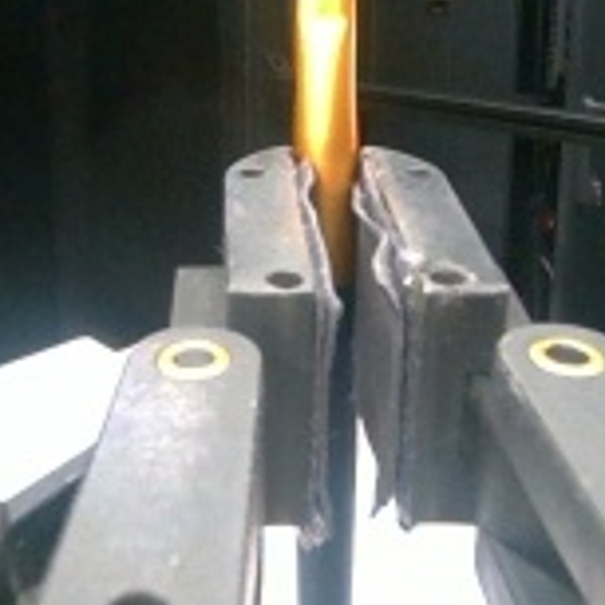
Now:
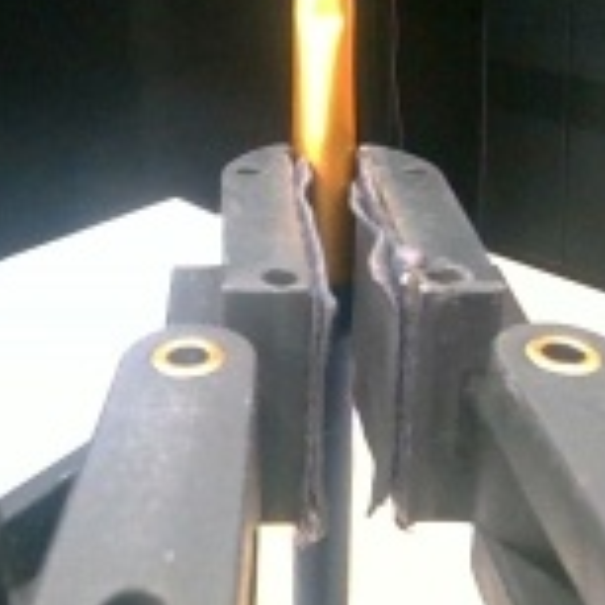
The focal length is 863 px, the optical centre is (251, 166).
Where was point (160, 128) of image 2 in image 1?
[72, 243]
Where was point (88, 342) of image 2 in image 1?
[15, 464]
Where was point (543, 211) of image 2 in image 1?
hidden
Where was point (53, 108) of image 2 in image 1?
out of view
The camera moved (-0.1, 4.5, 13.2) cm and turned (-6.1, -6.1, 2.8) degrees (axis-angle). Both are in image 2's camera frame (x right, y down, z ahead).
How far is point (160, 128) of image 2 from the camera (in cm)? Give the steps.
Match in image 1: (72, 243)
Lens distortion: small
With the camera's turn undone = (72, 243) rotated by (6.1, 6.1, -2.8) degrees = (168, 157)
Shift in y = 157 − 128 = 29 px
Pixels from centre = 157 − 166 = -9 px
Depth = (focal length × move down − pixels from centre × move ahead) / shift = (863 × 4.5 − (-9) × 13.2) / 29 = (3883.5 − (-118.8)) / 29 = 4002.3 / 29 = 138.0 cm
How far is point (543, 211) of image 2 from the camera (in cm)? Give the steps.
Match in image 1: hidden, so can't triangulate
Depth by eye ≈ 160.3 cm
